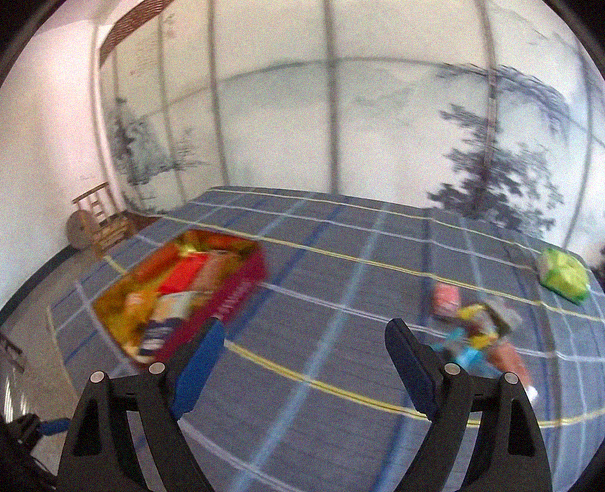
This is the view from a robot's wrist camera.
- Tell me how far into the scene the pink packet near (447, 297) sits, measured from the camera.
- 25.8 centimetres
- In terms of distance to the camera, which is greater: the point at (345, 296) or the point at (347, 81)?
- the point at (347, 81)
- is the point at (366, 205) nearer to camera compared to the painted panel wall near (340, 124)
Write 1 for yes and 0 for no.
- 1
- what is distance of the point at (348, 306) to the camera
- 29.5 centimetres
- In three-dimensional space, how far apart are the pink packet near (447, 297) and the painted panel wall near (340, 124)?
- 61.5 centimetres
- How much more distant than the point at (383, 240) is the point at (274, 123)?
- 31.0 centimetres
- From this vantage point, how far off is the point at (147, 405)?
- 4.7 centimetres
